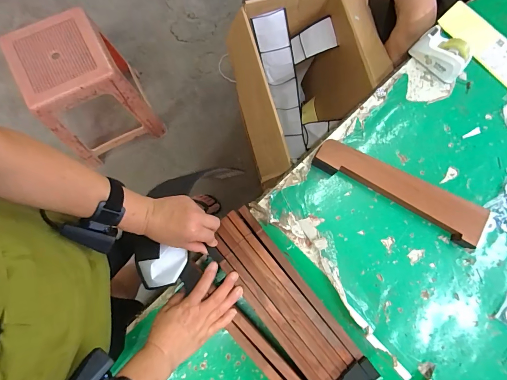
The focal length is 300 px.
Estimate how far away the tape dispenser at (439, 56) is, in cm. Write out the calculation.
Opposite edges: (421, 36), (464, 70)
Real size ≈ 11.6 cm
Size in the image = √((464 − 421)² + (70 − 36)²) = 55 px
Distance = focal length × real size ÷ size in the image = 300 × 11.6 ÷ 55 = 63.3 cm
